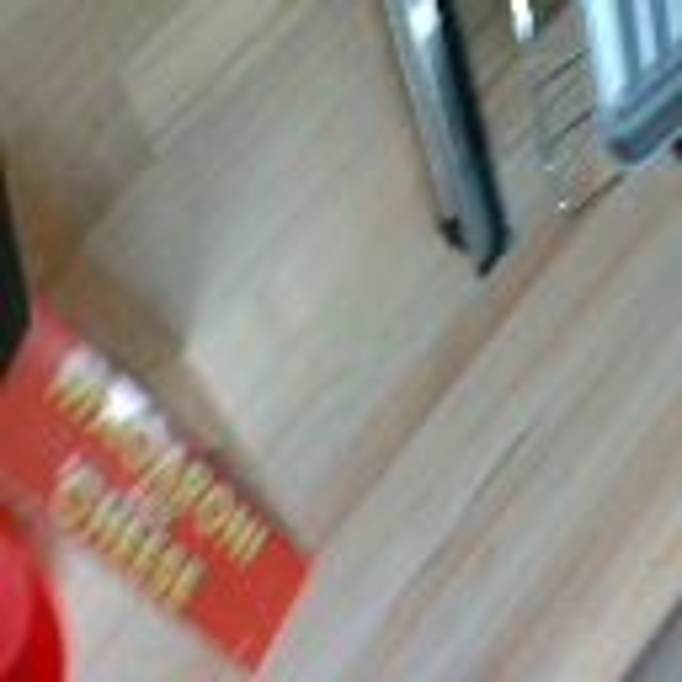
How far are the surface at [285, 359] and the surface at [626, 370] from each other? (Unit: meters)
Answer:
0.304 meters.
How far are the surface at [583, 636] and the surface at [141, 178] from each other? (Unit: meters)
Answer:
0.487 meters.
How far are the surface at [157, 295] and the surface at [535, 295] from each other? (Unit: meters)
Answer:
0.265 meters.
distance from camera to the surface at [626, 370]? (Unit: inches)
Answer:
21.1 inches.
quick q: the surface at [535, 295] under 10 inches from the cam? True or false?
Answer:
False.
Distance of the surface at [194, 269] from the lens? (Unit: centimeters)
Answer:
34.6 centimeters.
